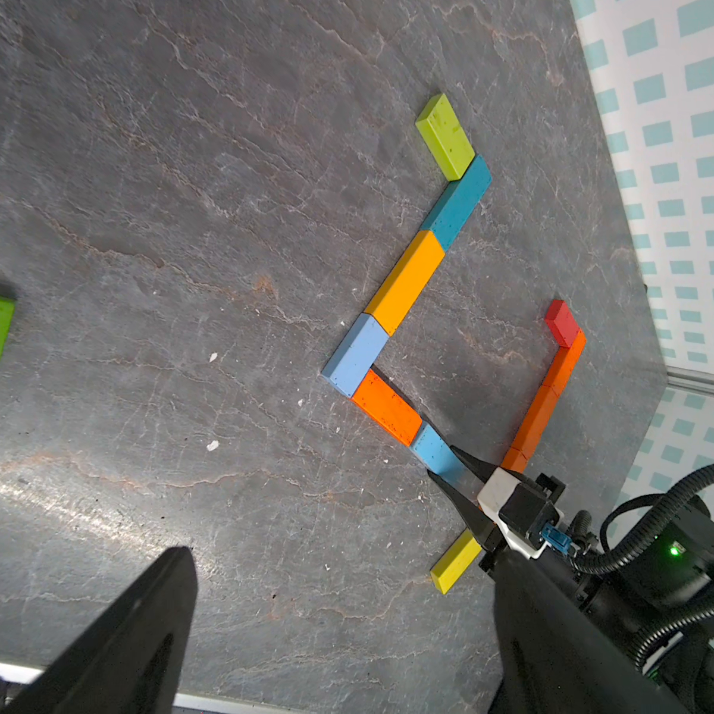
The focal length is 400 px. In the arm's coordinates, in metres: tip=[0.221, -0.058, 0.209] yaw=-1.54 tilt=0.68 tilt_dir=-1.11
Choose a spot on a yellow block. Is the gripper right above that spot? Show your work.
Yellow block: pixel (401, 288)
Spot straight below the gripper: (157, 378)
Error right in the picture: about 0.194 m
Error up in the picture: about 0.044 m
Picture right, in the arm's axes = (cos(yaw), sin(yaw)) = (cos(-1.54), sin(-1.54)) = (0.031, -1.000)
Picture up, in the arm's axes = (-sin(yaw), cos(yaw)) = (1.000, 0.031)
Move = error right * picture right + error up * picture up = 0.194 * (0.031, -1.000) + 0.044 * (1.000, 0.031) = (0.050, -0.193) m
Target = tip + move = (0.221, -0.058) + (0.050, -0.193) = (0.271, -0.251) m
Length of the move = sqrt(0.050^2 + (-0.193)^2) = 0.199 m
Lined up (within 0.02 m)? 0.199 >= 0.02, so no
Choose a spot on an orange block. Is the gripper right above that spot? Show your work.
Orange block: pixel (373, 397)
Spot straight below the gripper: (157, 378)
Error right in the picture: about 0.166 m
Error up in the picture: about -0.041 m
Picture right, in the arm's axes = (cos(yaw), sin(yaw)) = (cos(-1.54), sin(-1.54)) = (0.031, -1.000)
Picture up, in the arm's axes = (-sin(yaw), cos(yaw)) = (1.000, 0.031)
Move = error right * picture right + error up * picture up = 0.166 * (0.031, -1.000) + (-0.041) * (1.000, 0.031) = (-0.036, -0.167) m
Target = tip + move = (0.221, -0.058) + (-0.036, -0.167) = (0.185, -0.225) m
Length of the move = sqrt((-0.036)^2 + (-0.167)^2) = 0.171 m
Lined up (within 0.02 m)? 0.171 >= 0.02, so no
